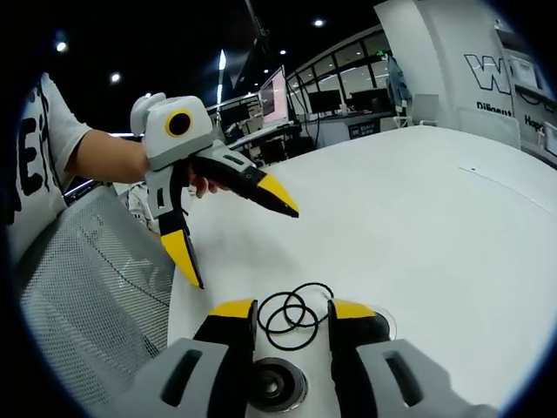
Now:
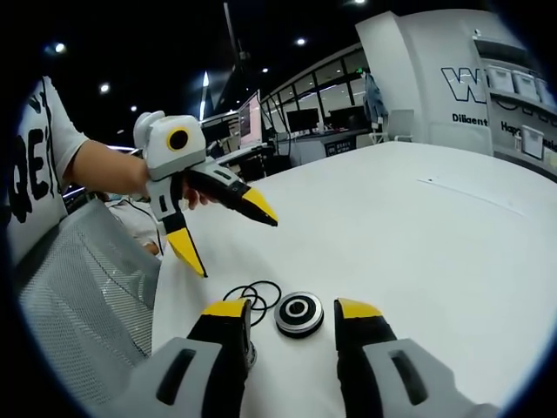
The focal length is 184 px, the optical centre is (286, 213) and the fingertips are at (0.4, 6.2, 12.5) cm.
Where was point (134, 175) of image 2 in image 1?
[136, 163]
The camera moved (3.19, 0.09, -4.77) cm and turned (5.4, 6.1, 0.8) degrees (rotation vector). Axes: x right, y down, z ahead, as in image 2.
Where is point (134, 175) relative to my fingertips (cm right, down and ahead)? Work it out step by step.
In image 1: (136, 163)
Lens distortion: too large to triangulate
Depth by eye ≈ 19.0 cm
Right of the camera ≈ -21.4 cm
Down from the camera ≈ -5.3 cm
From the fingertips = (right, down, depth) - fingertips = (-21.4, -5.3, 19.0) - (0.4, 6.2, 12.5) = (-21.8, -11.5, 6.5) cm
Would closing now pinch that exact spot? no
